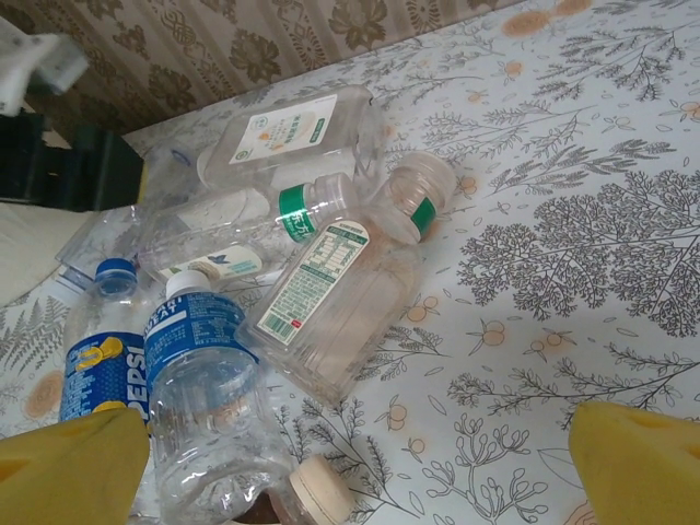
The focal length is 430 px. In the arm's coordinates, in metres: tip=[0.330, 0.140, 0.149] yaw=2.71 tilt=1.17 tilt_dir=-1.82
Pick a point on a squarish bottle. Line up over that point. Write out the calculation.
Squarish bottle: pixel (322, 319)
Going straight down, the gripper lands at: (476, 516)
Error right in the picture ≈ -0.050 m
Error up in the picture ≈ 0.085 m
Picture right, in the arm's axes = (cos(yaw), sin(yaw)) = (cos(2.71), sin(2.71)) = (-0.908, 0.418)
Picture up, in the arm's axes = (-sin(yaw), cos(yaw)) = (-0.418, -0.908)
Move = error right × picture right + error up × picture up = -0.050 × (-0.908, 0.418) + 0.085 × (-0.418, -0.908) = (0.010, -0.098) m
Goal = tip + move = (0.330, 0.140) + (0.010, -0.098) = (0.340, 0.042) m
Distance to move = √(0.010² + (-0.098)²) = 0.099 m
Already lined up (within 0.02 m)? 0.099 ≥ 0.02, so no
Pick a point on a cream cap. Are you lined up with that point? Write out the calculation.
Cream cap: pixel (319, 487)
Going straight down, the gripper lands at: (476, 516)
Error right in the picture ≈ -0.062 m
Error up in the picture ≈ 0.012 m
Picture right, in the arm's axes = (cos(yaw), sin(yaw)) = (cos(2.71), sin(2.71)) = (-0.908, 0.418)
Picture up, in the arm's axes = (-sin(yaw), cos(yaw)) = (-0.418, -0.908)
Move = error right × picture right + error up × picture up = -0.062 × (-0.908, 0.418) + 0.012 × (-0.418, -0.908) = (0.051, -0.037) m
Goal = tip + move = (0.330, 0.140) + (0.051, -0.037) = (0.381, 0.103) m
Distance to move = √(0.051² + (-0.037)²) = 0.063 m
Lined up (within 0.02 m)? 0.063 ≥ 0.02, so no
